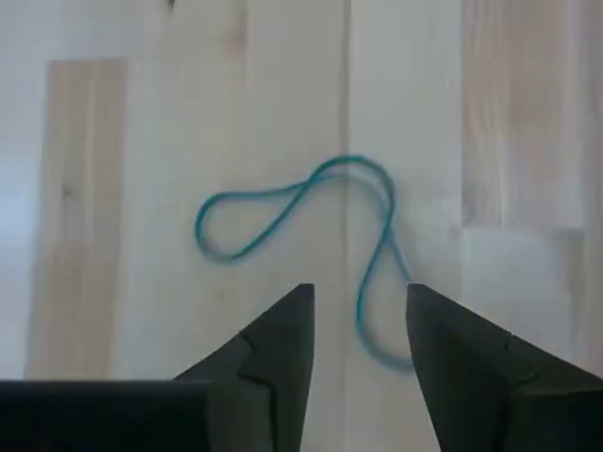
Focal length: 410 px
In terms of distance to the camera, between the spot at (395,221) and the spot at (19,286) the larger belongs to the spot at (19,286).
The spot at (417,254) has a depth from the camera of 15.5 cm.
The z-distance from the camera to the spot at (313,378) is 15.7 cm.
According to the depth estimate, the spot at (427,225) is 15.5 cm from the camera.
